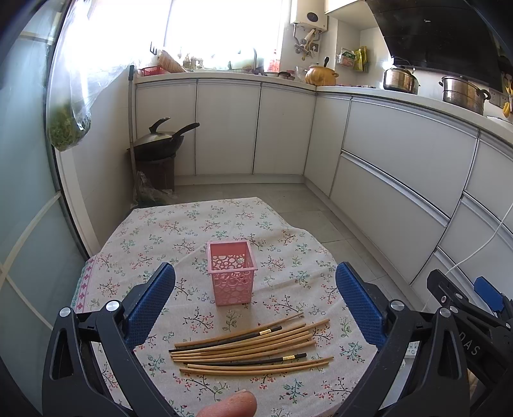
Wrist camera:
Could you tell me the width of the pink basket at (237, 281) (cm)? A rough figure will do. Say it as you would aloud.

Seven centimetres.

